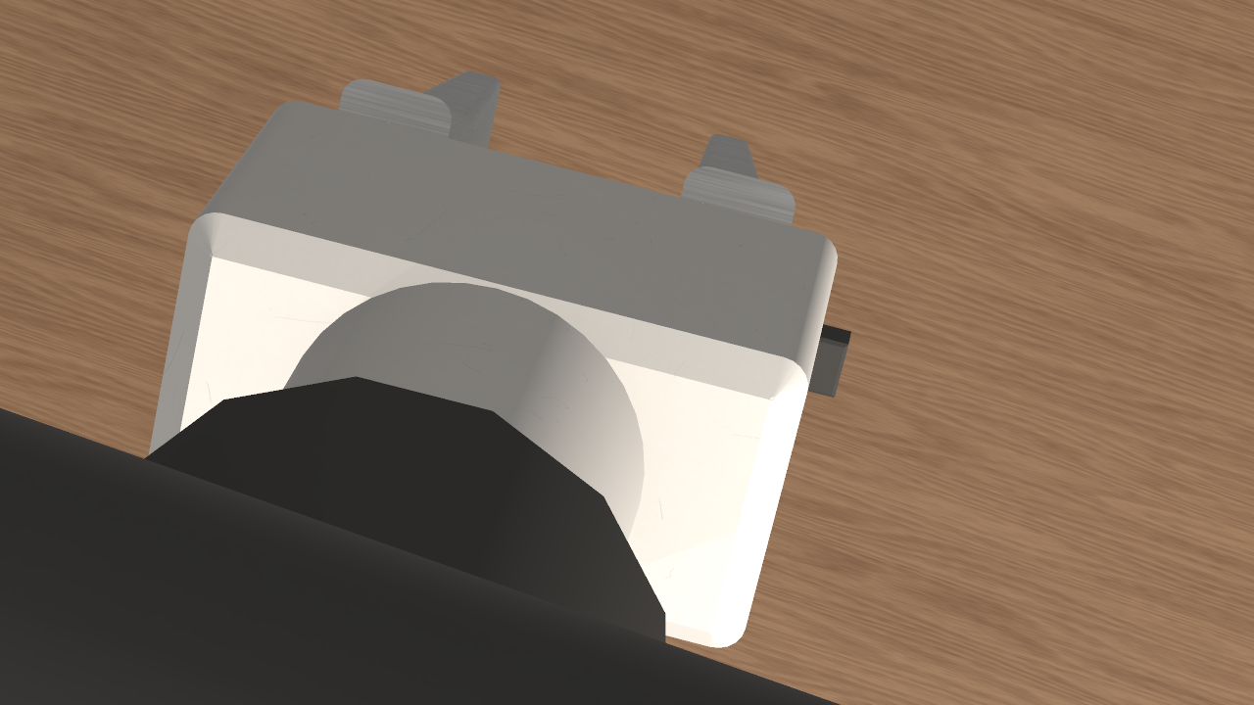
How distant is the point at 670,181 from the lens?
154.4 cm

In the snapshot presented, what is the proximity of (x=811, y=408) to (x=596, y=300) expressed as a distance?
3.549 feet

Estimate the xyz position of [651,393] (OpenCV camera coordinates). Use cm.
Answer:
(0.3, 0.5, 45.3)

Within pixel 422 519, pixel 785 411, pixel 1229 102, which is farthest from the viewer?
pixel 1229 102

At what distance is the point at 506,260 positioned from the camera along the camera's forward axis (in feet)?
1.52

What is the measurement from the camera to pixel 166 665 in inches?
12.12

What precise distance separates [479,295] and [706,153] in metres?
0.11

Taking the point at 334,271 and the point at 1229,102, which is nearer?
the point at 334,271

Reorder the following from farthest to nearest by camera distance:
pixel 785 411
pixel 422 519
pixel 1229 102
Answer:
1. pixel 1229 102
2. pixel 785 411
3. pixel 422 519

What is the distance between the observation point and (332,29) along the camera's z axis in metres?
1.55

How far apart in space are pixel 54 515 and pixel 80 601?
12 millimetres

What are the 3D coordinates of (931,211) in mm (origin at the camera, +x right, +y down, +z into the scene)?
(133, -62, 1543)

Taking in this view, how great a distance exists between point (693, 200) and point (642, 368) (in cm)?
6.2

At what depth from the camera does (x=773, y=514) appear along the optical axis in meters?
0.46

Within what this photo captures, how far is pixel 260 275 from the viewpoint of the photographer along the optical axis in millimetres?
455

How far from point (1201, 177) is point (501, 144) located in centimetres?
30.6

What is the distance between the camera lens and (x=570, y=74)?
154.8 centimetres

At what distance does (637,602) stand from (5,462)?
3.49 inches

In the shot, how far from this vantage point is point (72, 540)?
318 mm

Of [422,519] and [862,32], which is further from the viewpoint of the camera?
[862,32]

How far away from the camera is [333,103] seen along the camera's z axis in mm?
1547

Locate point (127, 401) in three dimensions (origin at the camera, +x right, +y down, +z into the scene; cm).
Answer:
(-21.7, 2.2, 153.6)
